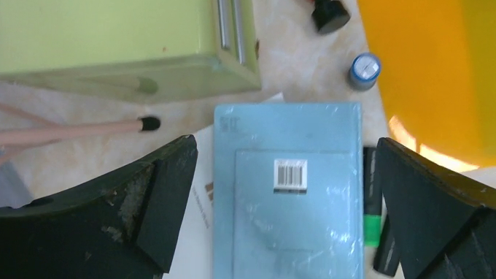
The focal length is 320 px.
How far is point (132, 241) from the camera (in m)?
0.090
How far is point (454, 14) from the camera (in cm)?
35.4
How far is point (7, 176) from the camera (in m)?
0.420
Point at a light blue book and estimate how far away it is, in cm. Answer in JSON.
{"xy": [286, 207], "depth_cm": 30.7}
